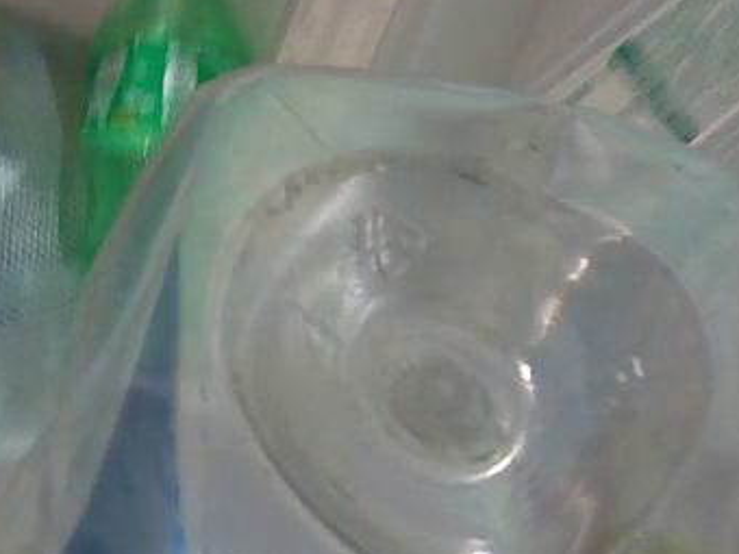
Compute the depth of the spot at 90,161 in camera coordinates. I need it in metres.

Around 0.322 m.

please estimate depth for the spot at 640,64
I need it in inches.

Somewhere near 7.1 in.

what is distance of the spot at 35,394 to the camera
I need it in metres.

The spot at 35,394 sits about 0.352 m away.

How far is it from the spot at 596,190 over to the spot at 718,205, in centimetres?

Best guess: 2.2 cm.

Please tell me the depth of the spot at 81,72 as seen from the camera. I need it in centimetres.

Roughly 35.3 cm.

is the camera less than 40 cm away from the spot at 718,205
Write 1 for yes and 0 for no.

1

